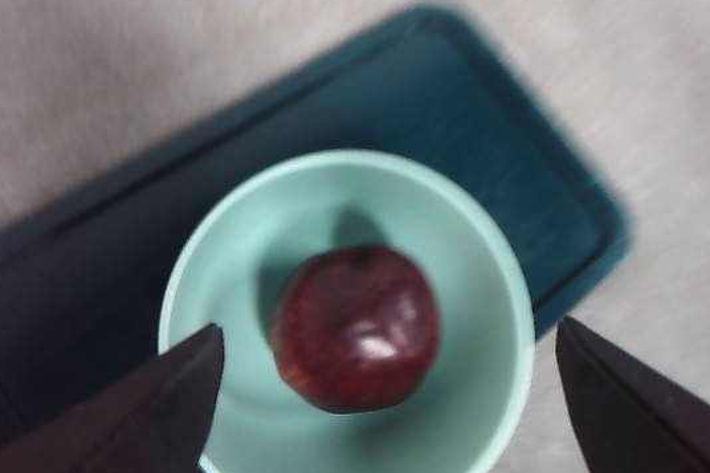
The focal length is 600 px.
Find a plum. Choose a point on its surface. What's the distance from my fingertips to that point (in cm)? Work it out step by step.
Where the fingertips would meet: at (397, 337), depth ≈ 12.3 cm
Plum: at (354, 329), depth ≈ 20.7 cm
Forward = object depth - fingertip depth = 20.7 - 12.3 = 8.4 cm
Right of the fingertips ≈ -1.4 cm
Down from the fingertips ≈ 1.7 cm
Straight-line distance = √(forward² + right² + down²) = √(8.4² + (-1.4)² + 1.7²) = 8.7 cm
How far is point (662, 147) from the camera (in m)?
0.322
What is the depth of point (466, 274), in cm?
23.4
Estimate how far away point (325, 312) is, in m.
0.210
